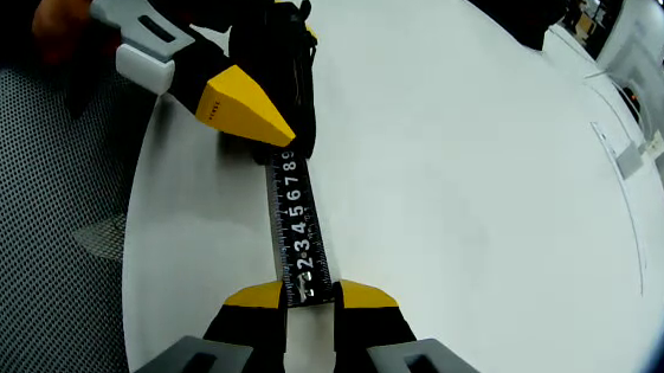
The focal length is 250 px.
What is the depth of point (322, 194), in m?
0.160
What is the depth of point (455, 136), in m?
0.183
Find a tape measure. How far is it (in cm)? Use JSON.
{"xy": [297, 236], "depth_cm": 11.8}
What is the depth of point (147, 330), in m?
0.108
